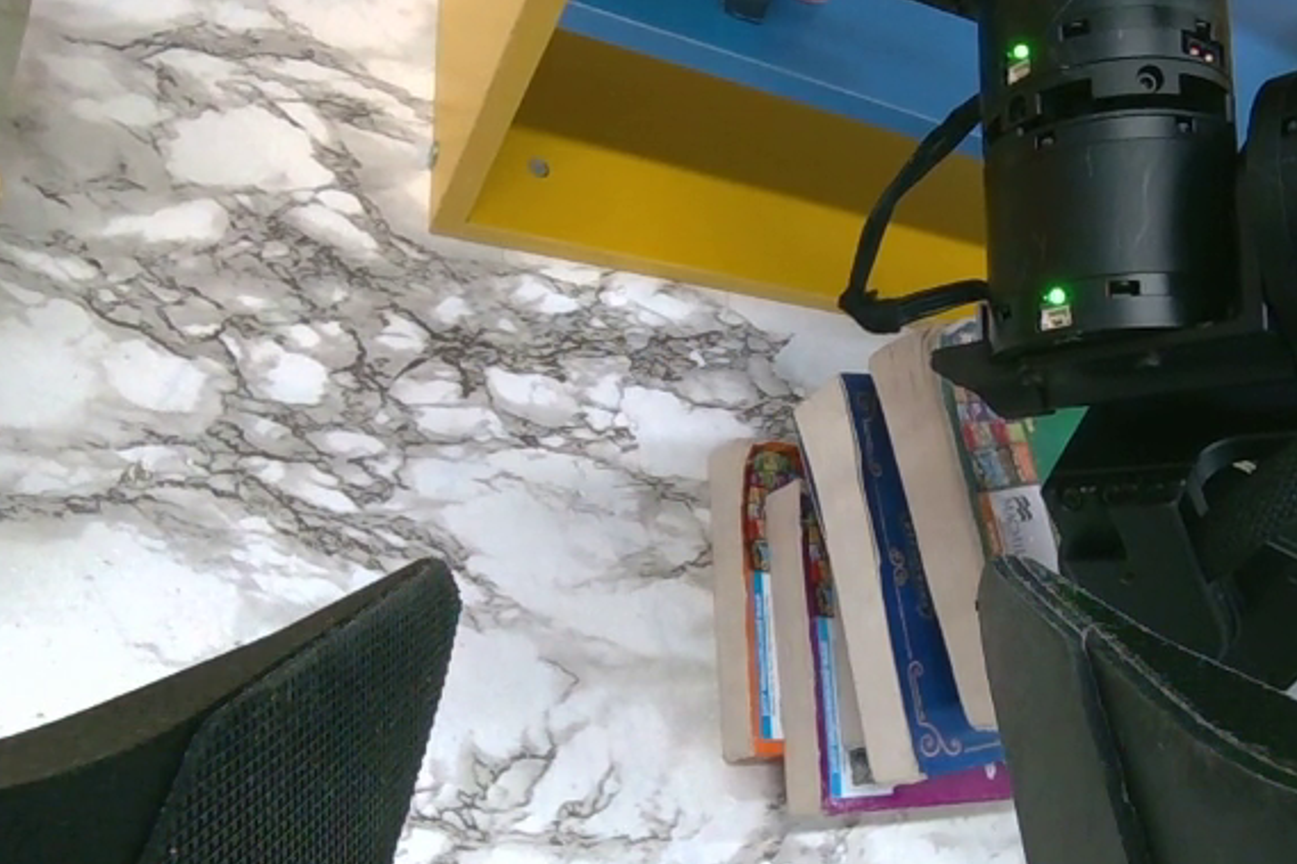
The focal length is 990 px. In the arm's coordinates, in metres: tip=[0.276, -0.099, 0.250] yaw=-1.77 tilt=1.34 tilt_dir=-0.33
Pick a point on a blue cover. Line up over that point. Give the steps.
Blue cover: pixel (958, 748)
Spot straight below the gripper: (409, 762)
Gap right in the image ≈ 0.165 m
Gap up in the image ≈ 0.003 m
Image right, in the arm's axes = (cos(yaw), sin(yaw)) = (cos(-1.77), sin(-1.77)) = (-0.198, -0.980)
Image up, in the arm's axes = (-sin(yaw), cos(yaw)) = (0.980, -0.198)
Move = gap right · image right + gap up · image up = 0.165 · (-0.198, -0.980) + 0.003 · (0.980, -0.198) = (-0.030, -0.162) m
New position = tip + move = (0.276, -0.099) + (-0.030, -0.162) = (0.246, -0.261) m
Distance to move = √((-0.030)² + (-0.162)²) = 0.165 m
Lined up before the move (within 0.02 m)? 0.165 ≥ 0.02, so no
